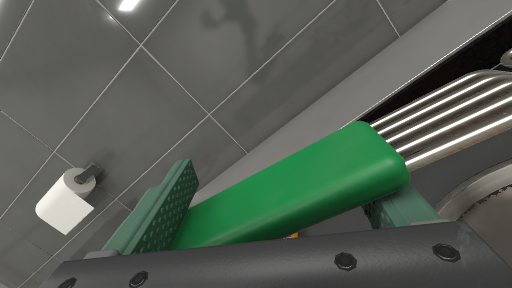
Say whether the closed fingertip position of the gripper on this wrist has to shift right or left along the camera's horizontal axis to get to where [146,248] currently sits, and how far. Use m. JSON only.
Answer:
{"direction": "left", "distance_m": 0.049}

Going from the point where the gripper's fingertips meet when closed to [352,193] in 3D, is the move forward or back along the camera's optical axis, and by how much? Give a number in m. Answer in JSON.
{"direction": "back", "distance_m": 0.069}

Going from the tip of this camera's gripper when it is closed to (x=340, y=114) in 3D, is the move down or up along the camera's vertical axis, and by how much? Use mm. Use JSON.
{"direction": "up", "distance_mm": 84}

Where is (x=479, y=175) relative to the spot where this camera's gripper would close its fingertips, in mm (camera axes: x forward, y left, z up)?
(230, -348, -39)

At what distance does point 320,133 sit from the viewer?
0.599 meters

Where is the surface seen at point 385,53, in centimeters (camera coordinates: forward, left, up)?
(68.4, -36.6, 25.5)

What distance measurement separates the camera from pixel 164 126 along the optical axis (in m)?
0.887

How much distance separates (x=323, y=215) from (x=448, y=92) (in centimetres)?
7.5

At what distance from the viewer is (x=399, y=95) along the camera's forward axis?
49.9 cm

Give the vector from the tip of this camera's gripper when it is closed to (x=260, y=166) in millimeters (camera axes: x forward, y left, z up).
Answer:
(566, -8, -56)

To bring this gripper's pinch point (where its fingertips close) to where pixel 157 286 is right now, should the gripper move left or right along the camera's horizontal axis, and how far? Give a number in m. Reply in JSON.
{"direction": "left", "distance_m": 0.029}

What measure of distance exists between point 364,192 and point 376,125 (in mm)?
41

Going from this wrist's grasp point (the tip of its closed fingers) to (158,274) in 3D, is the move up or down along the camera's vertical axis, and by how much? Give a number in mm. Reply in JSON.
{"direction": "down", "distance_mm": 22}

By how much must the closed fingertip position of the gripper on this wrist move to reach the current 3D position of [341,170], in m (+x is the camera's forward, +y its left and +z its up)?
(-0.064, -0.026, 0.001)

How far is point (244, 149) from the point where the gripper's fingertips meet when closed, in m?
0.750

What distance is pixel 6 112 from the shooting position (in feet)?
3.005

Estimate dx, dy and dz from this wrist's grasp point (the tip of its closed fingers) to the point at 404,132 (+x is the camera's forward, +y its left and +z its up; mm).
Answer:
(-58, -52, 15)

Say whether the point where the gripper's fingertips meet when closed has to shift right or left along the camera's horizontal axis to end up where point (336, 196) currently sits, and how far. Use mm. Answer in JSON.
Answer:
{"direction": "right", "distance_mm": 23}

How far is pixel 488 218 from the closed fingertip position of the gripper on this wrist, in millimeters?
406

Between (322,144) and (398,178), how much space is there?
1.48 inches
